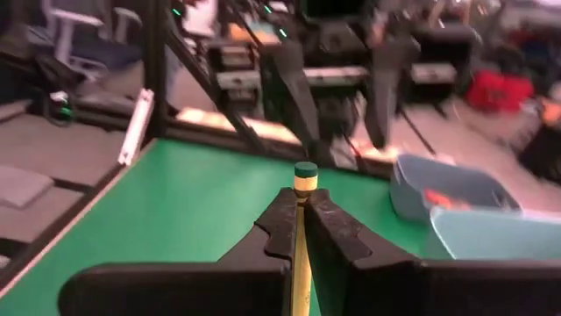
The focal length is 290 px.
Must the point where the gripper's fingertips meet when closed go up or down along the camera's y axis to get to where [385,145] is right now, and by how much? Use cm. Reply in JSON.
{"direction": "up", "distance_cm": 2.4}

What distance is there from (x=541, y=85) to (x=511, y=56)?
1.831ft

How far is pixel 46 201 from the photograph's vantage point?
0.411m

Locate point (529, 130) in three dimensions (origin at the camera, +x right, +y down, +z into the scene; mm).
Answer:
(3243, -320, 3644)

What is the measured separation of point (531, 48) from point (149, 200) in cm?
512.5

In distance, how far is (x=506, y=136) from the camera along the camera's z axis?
3542mm

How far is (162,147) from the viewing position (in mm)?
599

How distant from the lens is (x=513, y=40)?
12.482ft

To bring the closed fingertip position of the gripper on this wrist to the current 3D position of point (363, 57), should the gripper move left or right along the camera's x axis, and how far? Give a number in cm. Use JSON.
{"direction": "right", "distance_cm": 5.1}

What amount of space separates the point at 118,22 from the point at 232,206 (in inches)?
100.28

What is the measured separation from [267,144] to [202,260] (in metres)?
0.314

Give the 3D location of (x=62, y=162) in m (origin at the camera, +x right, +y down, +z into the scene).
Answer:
(-0.378, 0.013, 0.494)

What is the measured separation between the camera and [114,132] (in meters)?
0.608

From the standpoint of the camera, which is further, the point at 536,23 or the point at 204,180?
the point at 536,23

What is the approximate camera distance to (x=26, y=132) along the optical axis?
55.4 centimetres

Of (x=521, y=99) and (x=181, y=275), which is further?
(x=521, y=99)

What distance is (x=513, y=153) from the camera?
3275 millimetres

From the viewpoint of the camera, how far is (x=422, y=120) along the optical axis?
375.9 centimetres

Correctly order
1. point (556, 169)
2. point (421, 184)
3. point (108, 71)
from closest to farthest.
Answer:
point (421, 184) < point (108, 71) < point (556, 169)

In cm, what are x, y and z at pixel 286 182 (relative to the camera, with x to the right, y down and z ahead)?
(1.4, 5.3, 56.7)

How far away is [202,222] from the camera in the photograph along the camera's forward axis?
433mm

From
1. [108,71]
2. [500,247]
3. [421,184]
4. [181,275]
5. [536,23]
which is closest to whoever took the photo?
[181,275]

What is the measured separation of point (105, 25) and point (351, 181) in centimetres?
245.4

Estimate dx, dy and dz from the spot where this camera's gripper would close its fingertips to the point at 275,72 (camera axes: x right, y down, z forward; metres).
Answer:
(-0.013, -0.072, 0.076)

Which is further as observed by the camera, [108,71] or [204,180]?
[108,71]

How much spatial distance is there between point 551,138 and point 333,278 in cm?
376.0

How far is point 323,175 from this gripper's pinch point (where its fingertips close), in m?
0.513
